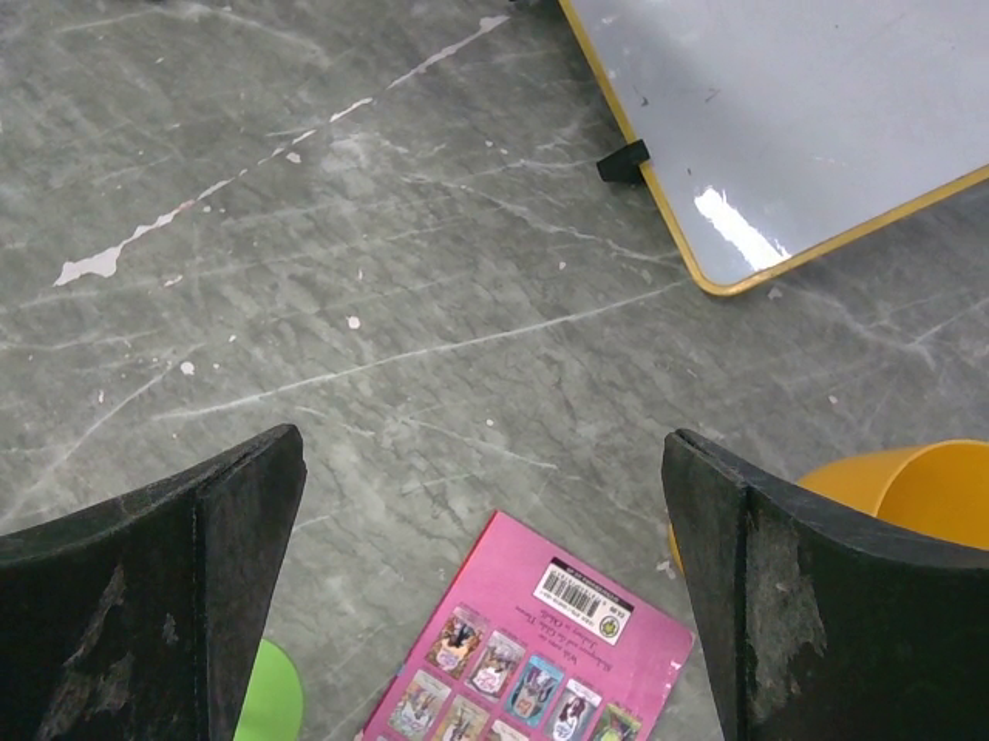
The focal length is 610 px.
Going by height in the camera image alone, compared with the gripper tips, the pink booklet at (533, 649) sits lower.
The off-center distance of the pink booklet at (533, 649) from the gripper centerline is 0.018 metres to the right.
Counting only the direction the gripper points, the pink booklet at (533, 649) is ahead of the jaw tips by 0.006 metres.
